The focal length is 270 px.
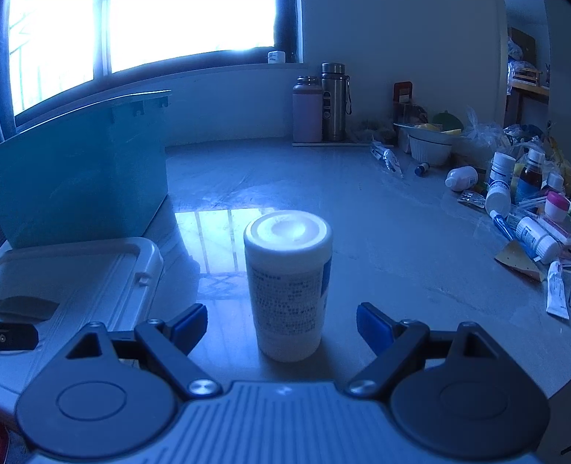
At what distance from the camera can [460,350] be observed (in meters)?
0.066

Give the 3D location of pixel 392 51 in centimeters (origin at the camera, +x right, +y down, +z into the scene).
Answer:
(33.5, -57.4, 68.2)

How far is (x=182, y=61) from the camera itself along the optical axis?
0.784 meters

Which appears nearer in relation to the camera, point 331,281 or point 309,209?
point 331,281

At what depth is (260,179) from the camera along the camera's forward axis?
0.485 meters

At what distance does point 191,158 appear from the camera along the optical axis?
649mm

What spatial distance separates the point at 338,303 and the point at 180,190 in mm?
357

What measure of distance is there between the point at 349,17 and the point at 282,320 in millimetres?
872

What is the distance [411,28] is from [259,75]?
53.1cm

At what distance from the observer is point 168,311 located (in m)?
0.213

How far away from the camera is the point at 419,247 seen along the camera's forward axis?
291 mm

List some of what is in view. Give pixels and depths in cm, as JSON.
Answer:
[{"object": "white cylindrical canister", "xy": [288, 285], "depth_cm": 13.4}, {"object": "white bowl", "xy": [429, 143], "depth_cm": 54.5}]

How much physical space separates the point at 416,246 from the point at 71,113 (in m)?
0.402

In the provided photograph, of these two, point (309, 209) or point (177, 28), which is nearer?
point (309, 209)

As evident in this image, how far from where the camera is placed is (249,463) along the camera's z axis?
0.033m

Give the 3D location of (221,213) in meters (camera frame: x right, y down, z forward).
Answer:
(-0.089, -0.027, 0.374)

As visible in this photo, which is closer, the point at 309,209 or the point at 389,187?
the point at 309,209

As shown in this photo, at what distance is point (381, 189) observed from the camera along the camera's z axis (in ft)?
1.438
